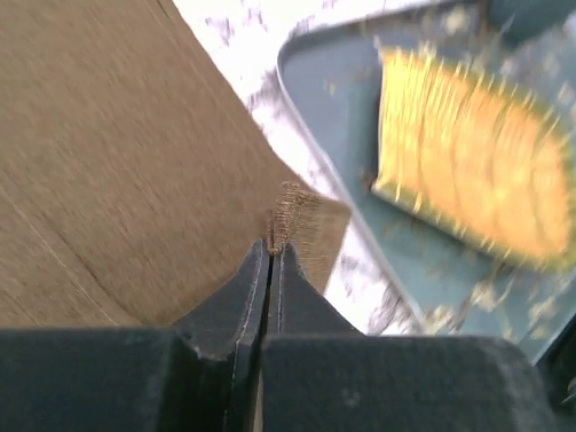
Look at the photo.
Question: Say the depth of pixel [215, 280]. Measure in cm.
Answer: 27.1 cm.

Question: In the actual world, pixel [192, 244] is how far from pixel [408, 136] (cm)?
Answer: 18.1 cm.

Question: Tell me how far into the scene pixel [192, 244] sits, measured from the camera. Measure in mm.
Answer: 272 mm.

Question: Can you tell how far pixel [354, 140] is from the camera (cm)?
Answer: 34.8 cm.

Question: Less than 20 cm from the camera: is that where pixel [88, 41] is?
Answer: No.

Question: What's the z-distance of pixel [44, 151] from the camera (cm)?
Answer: 25.1 cm.

